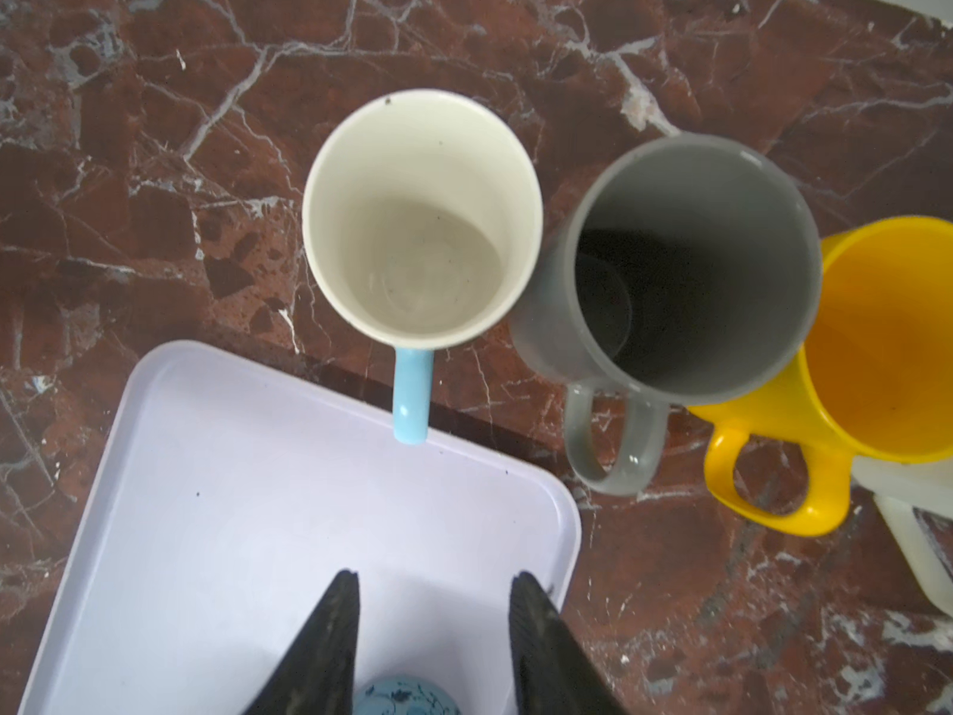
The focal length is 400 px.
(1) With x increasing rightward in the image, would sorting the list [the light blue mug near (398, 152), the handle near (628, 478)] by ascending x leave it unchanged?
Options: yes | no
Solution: yes
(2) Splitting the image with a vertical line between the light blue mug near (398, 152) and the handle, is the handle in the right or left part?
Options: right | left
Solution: right
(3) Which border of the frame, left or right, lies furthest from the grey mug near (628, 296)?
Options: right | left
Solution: left
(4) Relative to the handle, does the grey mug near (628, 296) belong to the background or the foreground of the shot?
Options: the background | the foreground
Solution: the background
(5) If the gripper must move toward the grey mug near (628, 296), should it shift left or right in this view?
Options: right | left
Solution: right
